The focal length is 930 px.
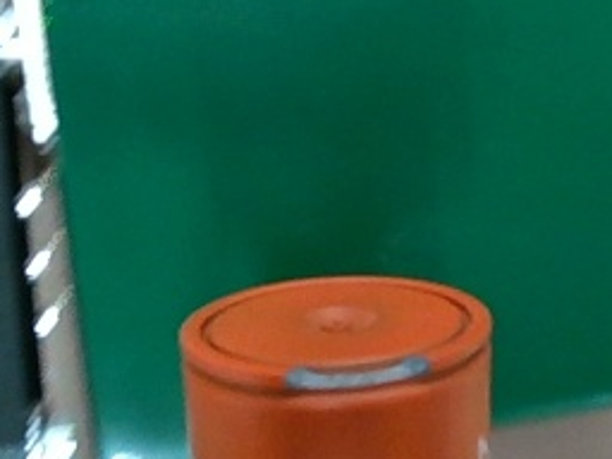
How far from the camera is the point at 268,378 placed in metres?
0.121

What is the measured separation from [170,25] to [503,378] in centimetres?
11.8

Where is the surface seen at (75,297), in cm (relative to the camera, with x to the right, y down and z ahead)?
(-5.1, 1.5, 21.7)

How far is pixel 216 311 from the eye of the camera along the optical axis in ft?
0.485

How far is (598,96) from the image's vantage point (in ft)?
0.720

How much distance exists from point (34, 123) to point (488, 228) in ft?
0.365

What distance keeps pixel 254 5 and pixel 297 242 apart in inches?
2.18

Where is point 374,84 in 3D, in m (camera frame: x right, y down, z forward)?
(0.016, -0.034, 0.214)

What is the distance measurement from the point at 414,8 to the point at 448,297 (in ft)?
0.278

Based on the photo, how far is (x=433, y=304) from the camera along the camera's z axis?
0.149m

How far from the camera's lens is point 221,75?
0.210 meters

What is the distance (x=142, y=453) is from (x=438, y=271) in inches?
3.23

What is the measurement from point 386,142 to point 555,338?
67mm

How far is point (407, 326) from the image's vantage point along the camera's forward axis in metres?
0.137

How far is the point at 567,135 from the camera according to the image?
22.1 centimetres

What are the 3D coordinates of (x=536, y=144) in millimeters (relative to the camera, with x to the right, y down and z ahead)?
(56, -21, 220)

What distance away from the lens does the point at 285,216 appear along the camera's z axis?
0.218 metres

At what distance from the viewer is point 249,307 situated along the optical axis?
14.9cm
